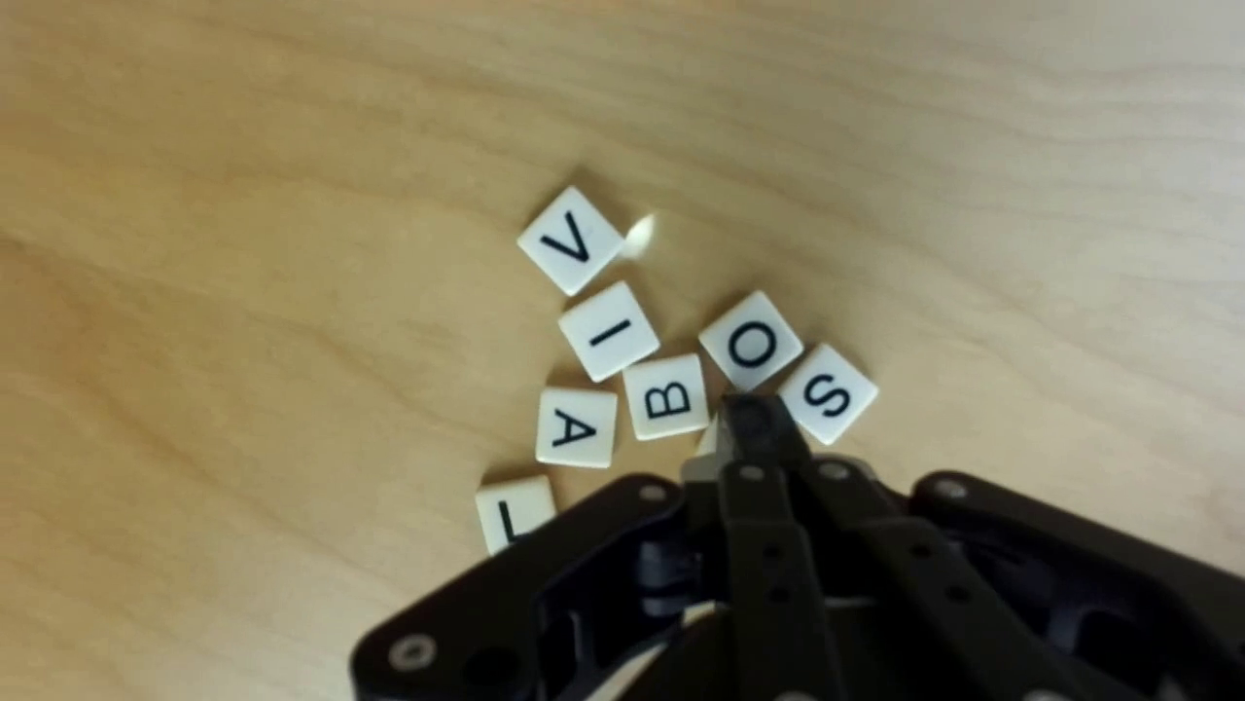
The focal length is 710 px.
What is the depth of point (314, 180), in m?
0.166
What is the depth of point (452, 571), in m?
0.185
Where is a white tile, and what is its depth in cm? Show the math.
Position in the image: (607, 329)
Opposite edges: (574, 352), (643, 312)
Span in pixels = √((643 - 574)² + (352 - 312)²) = 80 px
True span ≈ 1.9 cm
Distance = focal length × true span / span in pixels = 710 × 1.9 / 80 = 16.9 cm
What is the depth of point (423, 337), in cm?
17.3
